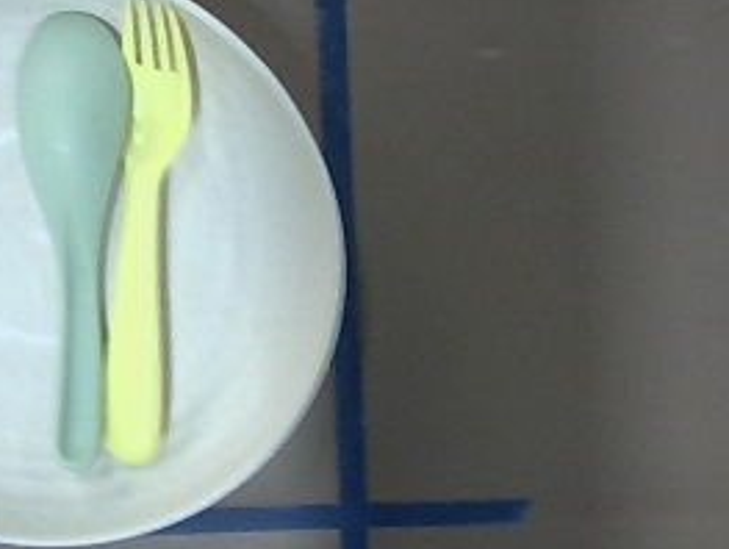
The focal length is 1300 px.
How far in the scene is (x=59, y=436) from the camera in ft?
1.455

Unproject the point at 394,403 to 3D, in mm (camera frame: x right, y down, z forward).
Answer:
(10, 45, 462)

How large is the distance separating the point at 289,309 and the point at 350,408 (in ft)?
0.154

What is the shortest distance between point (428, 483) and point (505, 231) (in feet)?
0.322

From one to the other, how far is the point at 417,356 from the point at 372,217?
5.3 cm

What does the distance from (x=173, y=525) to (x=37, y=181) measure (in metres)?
0.142

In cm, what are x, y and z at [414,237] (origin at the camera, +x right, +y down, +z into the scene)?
(1.7, -1.3, 43.9)

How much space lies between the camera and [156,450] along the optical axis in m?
0.447

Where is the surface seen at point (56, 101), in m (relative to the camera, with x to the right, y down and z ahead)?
(-0.096, -0.054, 0.398)

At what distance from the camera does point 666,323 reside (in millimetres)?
455

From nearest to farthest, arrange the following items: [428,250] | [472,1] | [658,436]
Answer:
1. [472,1]
2. [428,250]
3. [658,436]

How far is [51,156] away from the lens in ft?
1.322

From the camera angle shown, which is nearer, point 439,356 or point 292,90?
point 292,90

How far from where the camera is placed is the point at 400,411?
46.3 cm

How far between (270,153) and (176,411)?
0.096 m

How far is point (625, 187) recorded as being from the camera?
1.430ft

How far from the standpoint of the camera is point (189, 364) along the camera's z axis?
446 millimetres

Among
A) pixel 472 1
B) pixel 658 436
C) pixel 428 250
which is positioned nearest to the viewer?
pixel 472 1

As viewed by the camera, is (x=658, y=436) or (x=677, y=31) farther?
(x=658, y=436)

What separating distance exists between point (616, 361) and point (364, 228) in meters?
0.100

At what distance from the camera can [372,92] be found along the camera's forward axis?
42.0 cm

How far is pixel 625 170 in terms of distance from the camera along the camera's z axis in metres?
0.434
